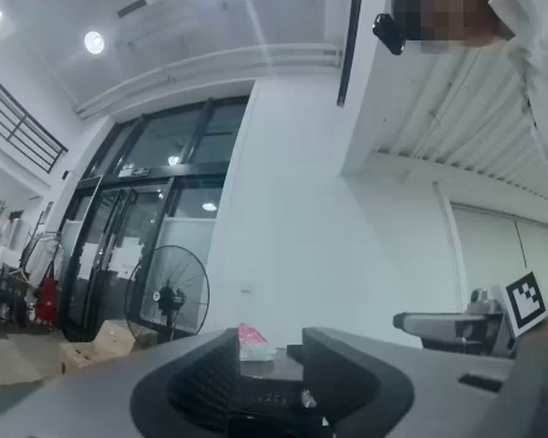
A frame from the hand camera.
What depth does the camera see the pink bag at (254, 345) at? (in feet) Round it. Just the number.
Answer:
2
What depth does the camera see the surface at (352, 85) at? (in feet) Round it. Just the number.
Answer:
4
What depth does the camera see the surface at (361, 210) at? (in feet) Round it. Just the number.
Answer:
5
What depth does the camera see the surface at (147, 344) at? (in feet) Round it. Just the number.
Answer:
4
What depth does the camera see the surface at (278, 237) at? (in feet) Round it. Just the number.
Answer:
5
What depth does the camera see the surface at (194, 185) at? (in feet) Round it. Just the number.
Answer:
8
